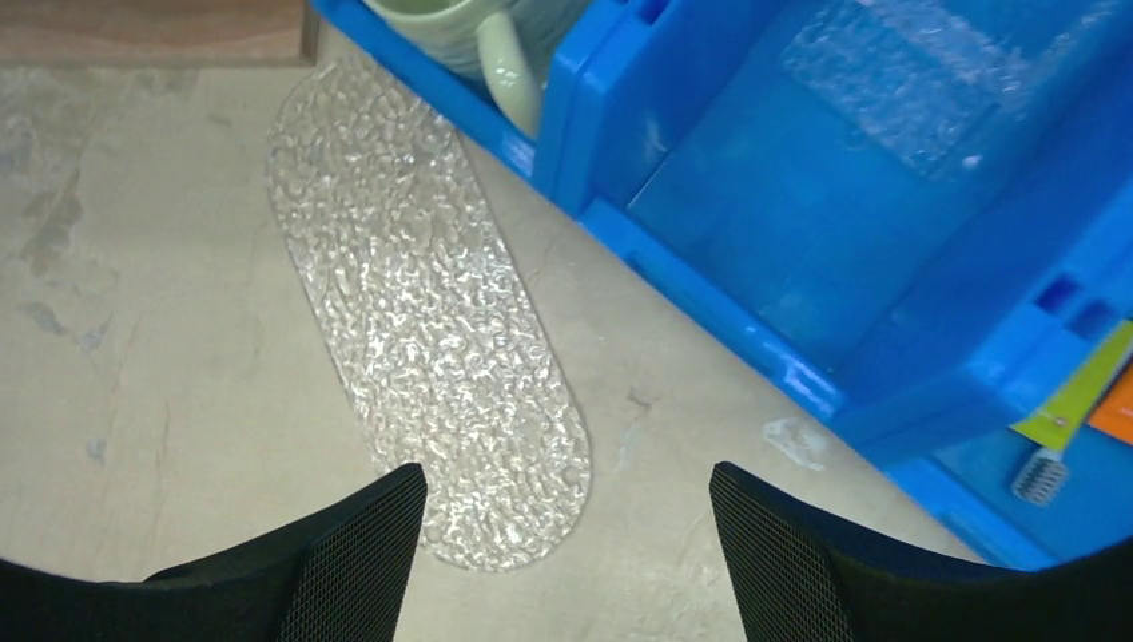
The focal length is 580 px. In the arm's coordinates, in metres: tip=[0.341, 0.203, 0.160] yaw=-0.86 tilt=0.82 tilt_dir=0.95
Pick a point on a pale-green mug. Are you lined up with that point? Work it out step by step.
Pale-green mug: at (469, 34)
Where the gripper would land, going straight down: (640, 416)
Offset right in the picture ≈ -0.052 m
Offset up in the picture ≈ 0.152 m
Picture right, in the arm's axes = (cos(yaw), sin(yaw)) = (cos(-0.86), sin(-0.86)) = (0.652, -0.758)
Picture up, in the arm's axes = (-sin(yaw), cos(yaw)) = (0.758, 0.652)
Move = offset right × picture right + offset up × picture up = -0.052 × (0.652, -0.758) + 0.152 × (0.758, 0.652) = (0.081, 0.139) m
New position = tip + move = (0.341, 0.203) + (0.081, 0.139) = (0.422, 0.342) m
Length of the move = √(0.081² + 0.139²) = 0.161 m
Lined up (within 0.02 m)? 0.161 ≥ 0.02, so no
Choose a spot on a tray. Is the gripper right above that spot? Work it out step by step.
Tray: at (428, 308)
Where the gripper would land, going straight down: (640, 416)
Offset right in the picture ≈ -0.114 m
Offset up in the picture ≈ 0.056 m
Picture right, in the arm's axes = (cos(yaw), sin(yaw)) = (cos(-0.86), sin(-0.86)) = (0.652, -0.758)
Picture up, in the arm's axes = (-sin(yaw), cos(yaw)) = (0.758, 0.652)
Move = offset right × picture right + offset up × picture up = -0.114 × (0.652, -0.758) + 0.056 × (0.758, 0.652) = (-0.032, 0.123) m
New position = tip + move = (0.341, 0.203) + (-0.032, 0.123) = (0.309, 0.326) m
Length of the move = √((-0.032)² + 0.123²) = 0.127 m
Lined up (within 0.02 m)? 0.127 ≥ 0.02, so no
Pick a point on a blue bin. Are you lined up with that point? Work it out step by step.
Blue bin: at (802, 241)
Where the gripper would land, going straight down: (640, 416)
Offset right in the picture ≈ 0.077 m
Offset up in the picture ≈ 0.083 m
Picture right, in the arm's axes = (cos(yaw), sin(yaw)) = (cos(-0.86), sin(-0.86)) = (0.652, -0.758)
Picture up, in the arm's axes = (-sin(yaw), cos(yaw)) = (0.758, 0.652)
Move = offset right × picture right + offset up × picture up = 0.077 × (0.652, -0.758) + 0.083 × (0.758, 0.652) = (0.113, -0.004) m
New position = tip + move = (0.341, 0.203) + (0.113, -0.004) = (0.454, 0.199) m
Length of the move = √(0.113² + (-0.004)²) = 0.113 m
Lined up (within 0.02 m)? 0.113 ≥ 0.02, so no
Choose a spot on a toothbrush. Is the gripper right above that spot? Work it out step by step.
Toothbrush: at (1036, 474)
Where the gripper would land, going straight down: (640, 416)
Offset right in the picture ≈ 0.169 m
Offset up in the picture ≈ -0.021 m
Picture right, in the arm's axes = (cos(yaw), sin(yaw)) = (cos(-0.86), sin(-0.86)) = (0.652, -0.758)
Picture up, in the arm's axes = (-sin(yaw), cos(yaw)) = (0.758, 0.652)
Move = offset right × picture right + offset up × picture up = 0.169 × (0.652, -0.758) + (-0.021) × (0.758, 0.652) = (0.094, -0.142) m
New position = tip + move = (0.341, 0.203) + (0.094, -0.142) = (0.435, 0.061) m
Length of the move = √(0.094² + (-0.142)²) = 0.170 m
Lined up (within 0.02 m)? 0.170 ≥ 0.02, so no
